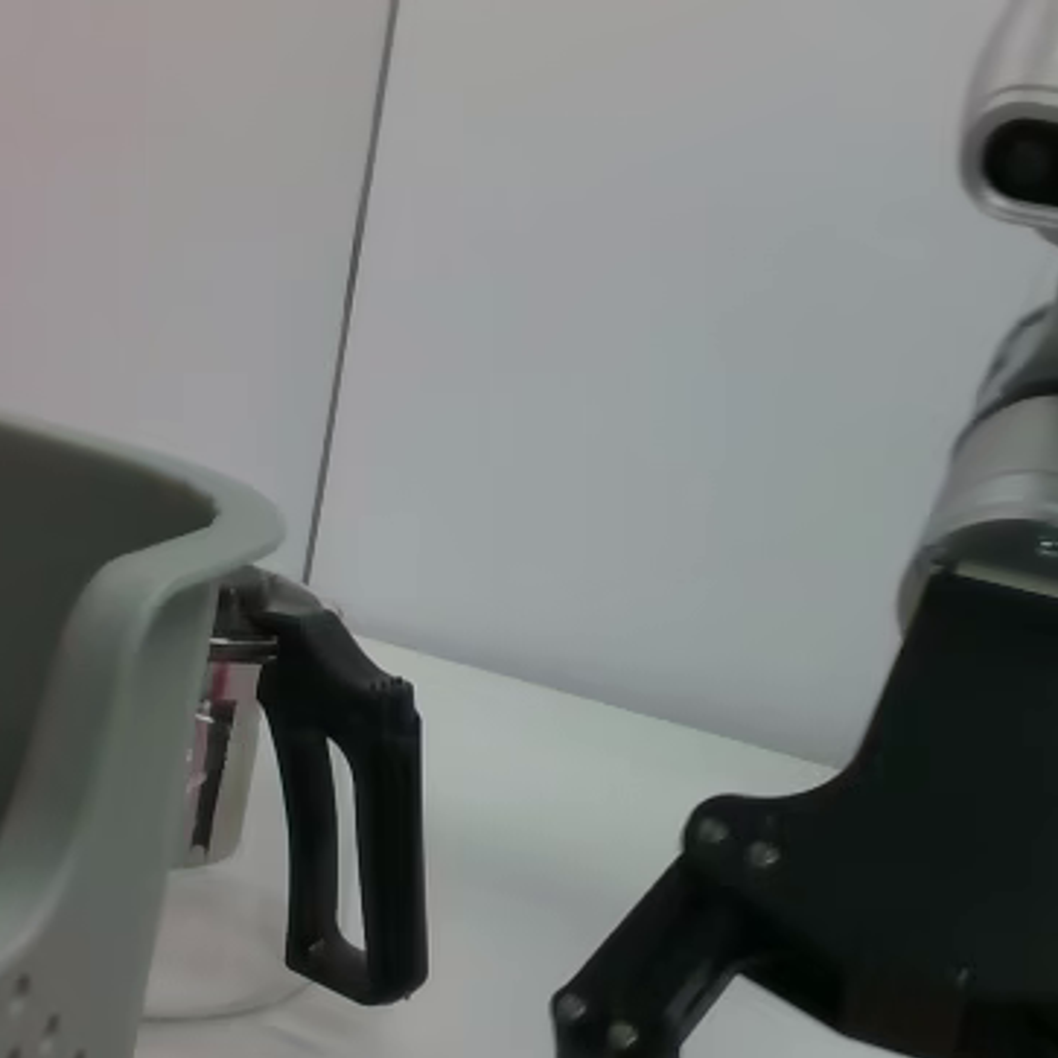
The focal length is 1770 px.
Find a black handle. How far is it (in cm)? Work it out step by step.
Location: (322, 686)
Opposite edges: (325, 611), (372, 1004)
Size in pixels = √((372 - 325)² + (1004 - 611)²) = 396 px
Real size ≈ 10.9 cm
Distance from the camera = focal length · real size / size in pixels = 1770 · 10.9 / 396 = 48.7 cm
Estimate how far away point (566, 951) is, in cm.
59.4
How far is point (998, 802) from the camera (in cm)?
31.4
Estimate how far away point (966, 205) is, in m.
0.80
